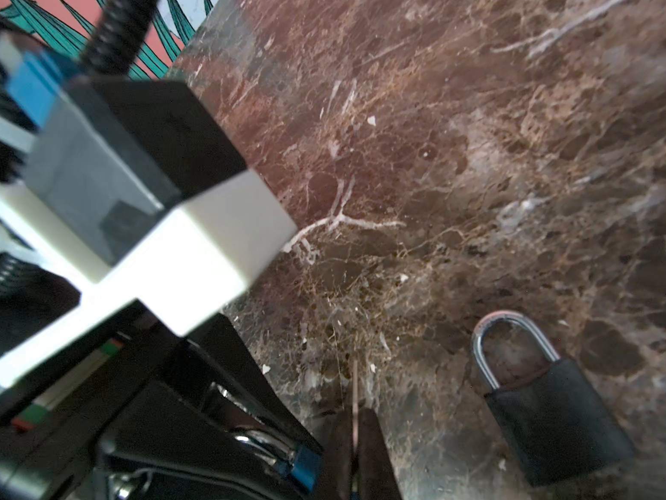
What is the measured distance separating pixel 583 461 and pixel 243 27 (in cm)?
42.5

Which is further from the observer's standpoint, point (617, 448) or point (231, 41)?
point (231, 41)

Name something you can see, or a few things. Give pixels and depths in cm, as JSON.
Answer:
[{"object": "black padlock", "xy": [554, 417], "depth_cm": 8.5}, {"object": "key", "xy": [354, 385], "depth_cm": 14.2}, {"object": "blue padlock", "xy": [300, 461], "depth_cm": 11.8}]

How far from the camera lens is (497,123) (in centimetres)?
13.0

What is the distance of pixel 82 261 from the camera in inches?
2.53

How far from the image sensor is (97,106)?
0.05m

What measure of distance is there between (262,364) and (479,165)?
0.17 meters

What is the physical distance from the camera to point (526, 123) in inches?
4.81

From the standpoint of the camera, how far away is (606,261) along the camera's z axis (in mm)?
94

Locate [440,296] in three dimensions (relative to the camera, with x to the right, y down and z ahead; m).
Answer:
(0.050, 0.020, 0.129)

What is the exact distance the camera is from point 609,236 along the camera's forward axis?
9.5 centimetres

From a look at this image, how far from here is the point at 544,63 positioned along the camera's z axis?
123 millimetres

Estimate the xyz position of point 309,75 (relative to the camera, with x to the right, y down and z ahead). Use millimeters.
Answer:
(-18, -129, 235)

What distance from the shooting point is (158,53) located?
0.51 meters

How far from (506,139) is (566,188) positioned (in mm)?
33

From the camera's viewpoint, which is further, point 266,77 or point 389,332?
point 266,77

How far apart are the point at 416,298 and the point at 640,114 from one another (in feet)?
0.34

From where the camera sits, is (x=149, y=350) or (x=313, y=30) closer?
(x=149, y=350)
